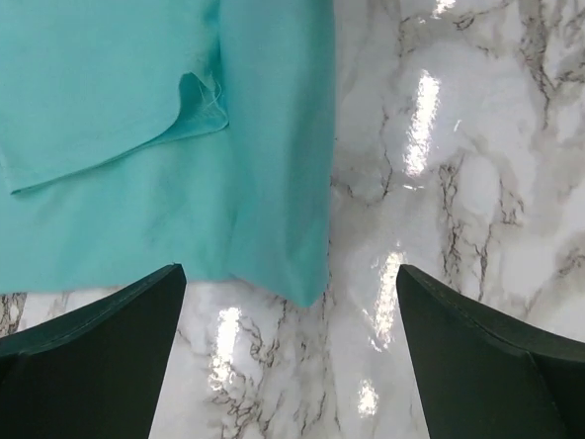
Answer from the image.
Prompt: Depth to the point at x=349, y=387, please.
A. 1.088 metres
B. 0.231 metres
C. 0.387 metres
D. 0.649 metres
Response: B

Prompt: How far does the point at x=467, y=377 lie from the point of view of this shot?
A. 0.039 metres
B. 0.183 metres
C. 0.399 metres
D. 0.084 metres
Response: D

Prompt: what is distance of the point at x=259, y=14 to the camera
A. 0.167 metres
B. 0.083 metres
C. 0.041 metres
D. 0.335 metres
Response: A

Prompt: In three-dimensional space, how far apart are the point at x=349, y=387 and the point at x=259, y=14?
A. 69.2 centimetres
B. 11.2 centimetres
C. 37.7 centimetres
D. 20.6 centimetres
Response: D

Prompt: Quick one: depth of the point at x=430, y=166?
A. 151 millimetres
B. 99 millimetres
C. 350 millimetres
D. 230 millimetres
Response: D

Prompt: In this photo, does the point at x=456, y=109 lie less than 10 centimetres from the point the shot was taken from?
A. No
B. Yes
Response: A

